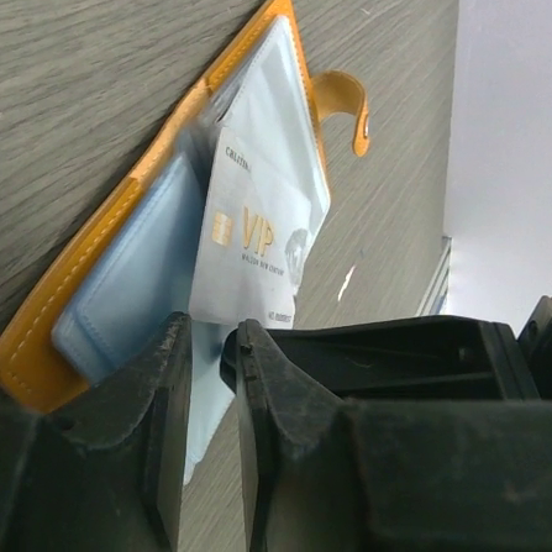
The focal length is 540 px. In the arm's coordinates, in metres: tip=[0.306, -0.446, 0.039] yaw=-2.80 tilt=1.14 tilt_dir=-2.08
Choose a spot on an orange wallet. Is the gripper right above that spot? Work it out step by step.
Orange wallet: at (61, 298)
Going straight down, the gripper lands at: (153, 310)
Error right in the image ≈ -0.038 m
Error up in the image ≈ 0.015 m
Image right, in the arm's axes = (cos(yaw), sin(yaw)) = (cos(-2.80), sin(-2.80)) = (-0.942, -0.335)
Image up, in the arm's axes = (-sin(yaw), cos(yaw)) = (0.335, -0.942)
Move = error right × image right + error up × image up = -0.038 × (-0.942, -0.335) + 0.015 × (0.335, -0.942) = (0.041, -0.001) m
Target = tip + move = (0.306, -0.446) + (0.041, -0.001) = (0.347, -0.447) m
Length of the move = √(0.041² + (-0.001)²) = 0.041 m
Lined up (within 0.02 m)? 0.041 ≥ 0.02, so no
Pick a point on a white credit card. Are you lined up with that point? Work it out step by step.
White credit card: at (253, 231)
Going straight down, the gripper lands at: (153, 310)
Error right in the image ≈ 0.038 m
Error up in the image ≈ 0.019 m
Image right, in the arm's axes = (cos(yaw), sin(yaw)) = (cos(-2.80), sin(-2.80)) = (-0.942, -0.335)
Image up, in the arm's axes = (-sin(yaw), cos(yaw)) = (0.335, -0.942)
Move = error right × image right + error up × image up = 0.038 × (-0.942, -0.335) + 0.019 × (0.335, -0.942) = (-0.029, -0.031) m
Target = tip + move = (0.306, -0.446) + (-0.029, -0.031) = (0.277, -0.477) m
Length of the move = √((-0.029)² + (-0.031)²) = 0.042 m
Lined up (within 0.02 m)? 0.042 ≥ 0.02, so no
